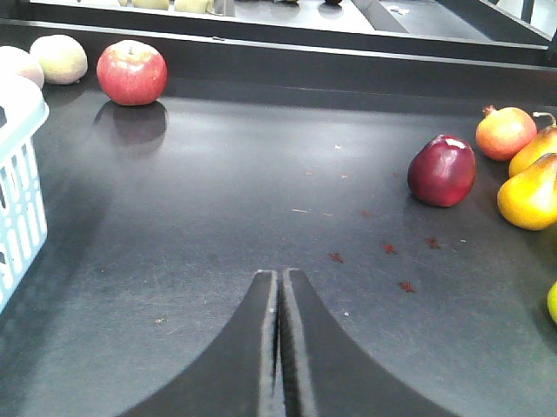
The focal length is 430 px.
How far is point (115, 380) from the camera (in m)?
0.33
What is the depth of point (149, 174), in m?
0.55
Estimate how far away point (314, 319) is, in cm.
8.9
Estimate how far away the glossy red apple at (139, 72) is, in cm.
62.0
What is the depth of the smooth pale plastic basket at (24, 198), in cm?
37.3
